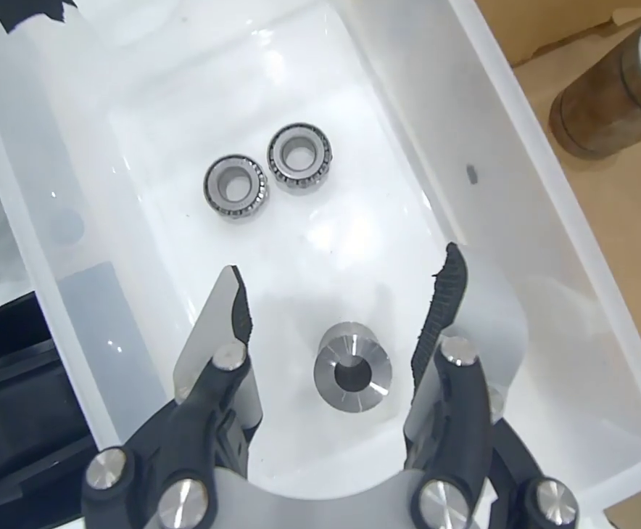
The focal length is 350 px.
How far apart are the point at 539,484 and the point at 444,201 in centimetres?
16.5

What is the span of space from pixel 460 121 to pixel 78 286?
0.179 m

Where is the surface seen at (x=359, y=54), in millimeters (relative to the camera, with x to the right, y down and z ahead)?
(24, -133, 216)

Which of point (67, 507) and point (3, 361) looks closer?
point (67, 507)

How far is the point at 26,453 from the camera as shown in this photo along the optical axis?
0.489 metres

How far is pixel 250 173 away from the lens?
0.673 feet

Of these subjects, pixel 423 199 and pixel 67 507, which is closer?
pixel 423 199

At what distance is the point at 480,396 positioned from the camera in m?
0.075

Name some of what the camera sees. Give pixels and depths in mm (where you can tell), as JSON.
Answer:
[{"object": "shiny metal sleeve", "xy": [352, 371], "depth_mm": 163}, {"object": "clear tub", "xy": [531, 153]}, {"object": "small ring bearing", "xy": [236, 189]}]

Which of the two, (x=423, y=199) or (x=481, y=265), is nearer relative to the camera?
(x=481, y=265)

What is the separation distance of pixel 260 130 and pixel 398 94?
0.088 metres

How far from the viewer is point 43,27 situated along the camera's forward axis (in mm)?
159

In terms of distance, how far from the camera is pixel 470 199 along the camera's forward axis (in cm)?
17.5

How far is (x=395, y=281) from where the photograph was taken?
0.692 feet

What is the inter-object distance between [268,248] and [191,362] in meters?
0.131

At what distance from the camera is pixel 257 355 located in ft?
0.707

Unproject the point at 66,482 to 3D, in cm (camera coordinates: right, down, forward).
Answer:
(-38.6, 32.9, 50.5)

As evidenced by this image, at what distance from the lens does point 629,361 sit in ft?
0.376
